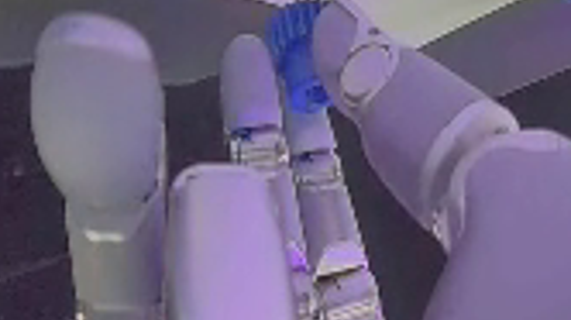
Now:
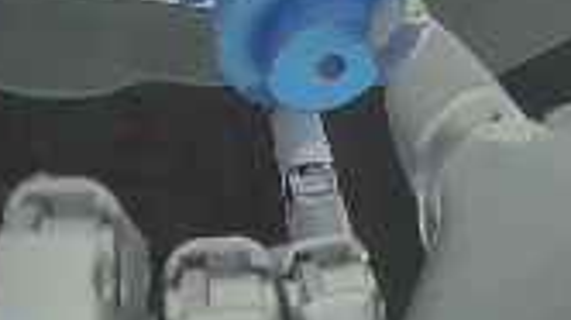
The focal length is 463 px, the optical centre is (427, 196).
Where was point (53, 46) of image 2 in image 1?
[162, 33]
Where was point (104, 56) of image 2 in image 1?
[201, 48]
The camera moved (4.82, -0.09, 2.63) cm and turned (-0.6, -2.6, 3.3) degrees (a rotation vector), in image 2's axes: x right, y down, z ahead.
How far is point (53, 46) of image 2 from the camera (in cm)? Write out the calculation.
Same point in image 1: (162, 33)
Lens distortion: too large to triangulate
Estimated depth ≈ 15.2 cm
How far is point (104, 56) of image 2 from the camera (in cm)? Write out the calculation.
Same point in image 1: (201, 48)
Lens distortion: too large to triangulate
Estimated depth ≈ 18.3 cm
